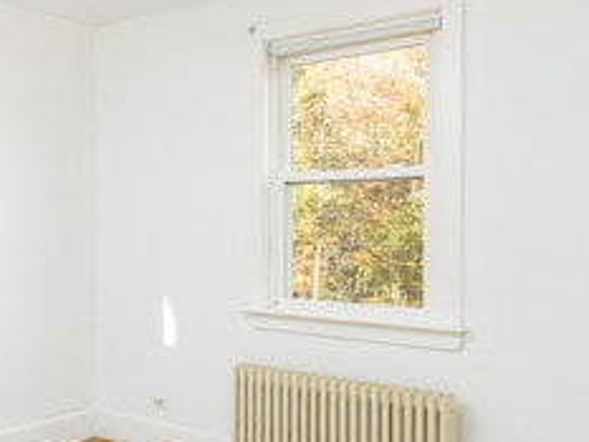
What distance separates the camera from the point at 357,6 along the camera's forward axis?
3584mm

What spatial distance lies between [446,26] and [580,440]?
172cm

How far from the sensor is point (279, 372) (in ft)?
12.0

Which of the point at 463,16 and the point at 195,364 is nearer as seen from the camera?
the point at 463,16

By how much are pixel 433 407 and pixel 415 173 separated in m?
1.01

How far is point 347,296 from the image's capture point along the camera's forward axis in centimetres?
375

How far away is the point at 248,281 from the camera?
3.89 m

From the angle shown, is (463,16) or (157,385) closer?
(463,16)

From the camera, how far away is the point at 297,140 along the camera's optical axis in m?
3.91

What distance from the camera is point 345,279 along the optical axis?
376 centimetres

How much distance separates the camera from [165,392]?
4.14m

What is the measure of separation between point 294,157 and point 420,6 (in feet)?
3.06

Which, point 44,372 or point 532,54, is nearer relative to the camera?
point 532,54

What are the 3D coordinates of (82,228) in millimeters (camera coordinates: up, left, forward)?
(-45, 1267, 4326)

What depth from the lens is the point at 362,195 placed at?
146 inches

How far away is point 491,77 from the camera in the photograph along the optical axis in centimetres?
333

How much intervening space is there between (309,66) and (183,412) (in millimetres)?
1946

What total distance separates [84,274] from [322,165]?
1566mm

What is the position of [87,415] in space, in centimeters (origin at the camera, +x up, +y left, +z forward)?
(-116, 123, 431)

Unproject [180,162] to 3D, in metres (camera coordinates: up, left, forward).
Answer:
(0.32, 0.64, 4.10)

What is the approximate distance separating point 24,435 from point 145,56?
2225 mm
